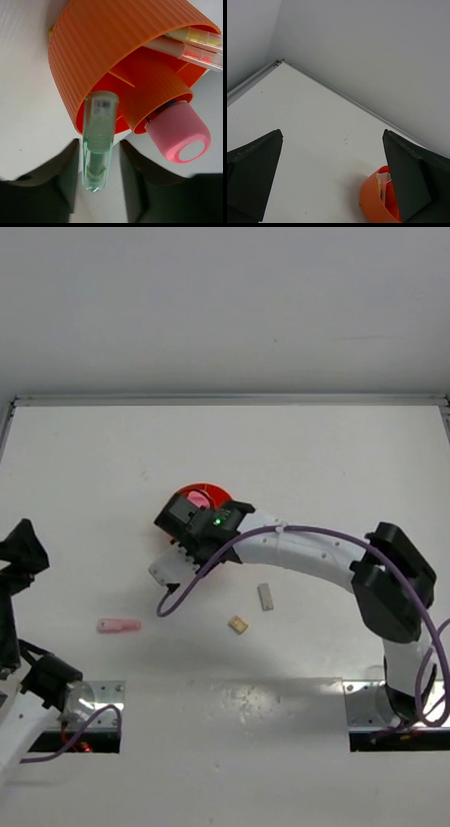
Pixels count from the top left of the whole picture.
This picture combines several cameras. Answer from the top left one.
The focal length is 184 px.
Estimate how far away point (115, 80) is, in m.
0.16
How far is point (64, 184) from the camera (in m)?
0.09
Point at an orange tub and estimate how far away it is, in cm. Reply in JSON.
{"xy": [104, 51], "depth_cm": 11.3}
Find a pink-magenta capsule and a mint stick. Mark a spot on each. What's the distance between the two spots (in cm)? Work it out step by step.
Pink-magenta capsule: pixel (178, 132), depth ≈ 13.7 cm
Mint stick: pixel (98, 139), depth ≈ 11.8 cm
Offset in the image plane ≈ 6.0 cm
Depth offset = 13.7 - 11.8 = 1.9 cm
Straight-line distance = sqrt(offset in the image plane^2 + depth offset^2) = sqrt(6.0^2 + 1.9^2) = 6.3 cm
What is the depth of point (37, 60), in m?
0.20
